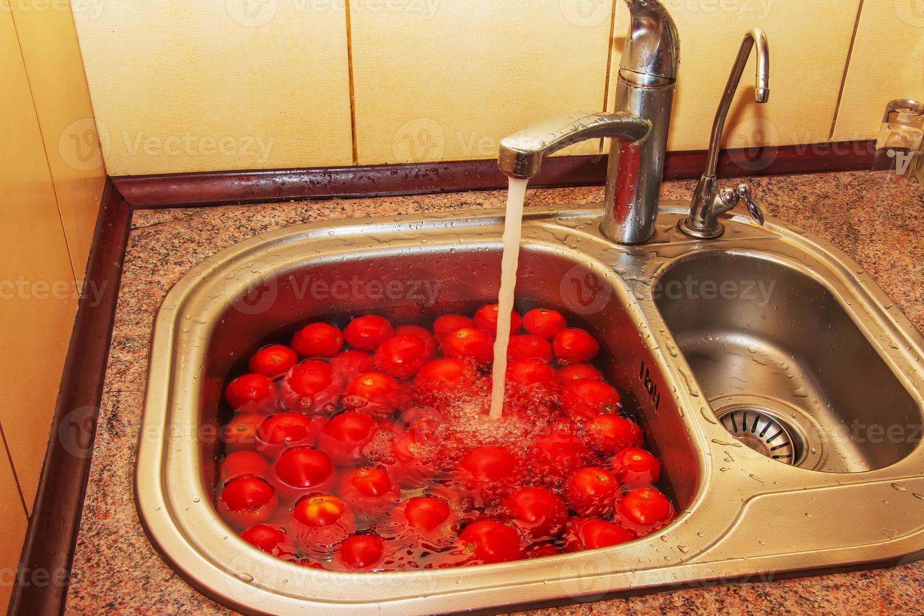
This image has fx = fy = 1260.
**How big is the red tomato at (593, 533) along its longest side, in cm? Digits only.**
5.2

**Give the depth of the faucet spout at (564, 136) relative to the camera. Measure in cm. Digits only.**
102.8

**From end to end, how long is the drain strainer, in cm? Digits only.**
8.1

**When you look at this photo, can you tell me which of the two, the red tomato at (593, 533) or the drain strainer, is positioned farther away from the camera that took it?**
drain strainer

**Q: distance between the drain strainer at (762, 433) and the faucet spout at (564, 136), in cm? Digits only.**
36.6

